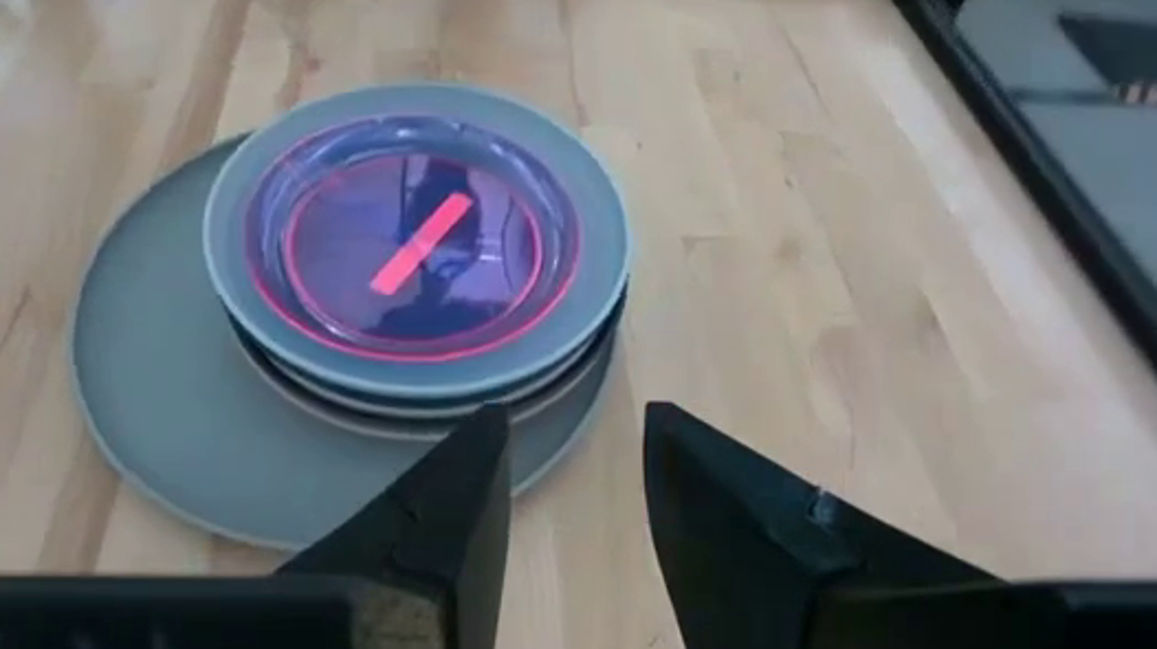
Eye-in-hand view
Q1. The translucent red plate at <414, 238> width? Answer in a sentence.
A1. The breadth of the translucent red plate at <414, 238> is about 148mm.

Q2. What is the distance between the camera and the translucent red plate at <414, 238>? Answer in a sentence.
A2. Seen from the camera, the translucent red plate at <414, 238> lies at a depth of 335mm.

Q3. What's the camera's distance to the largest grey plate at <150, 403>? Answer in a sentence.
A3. The z-distance from the camera to the largest grey plate at <150, 403> is 308mm.

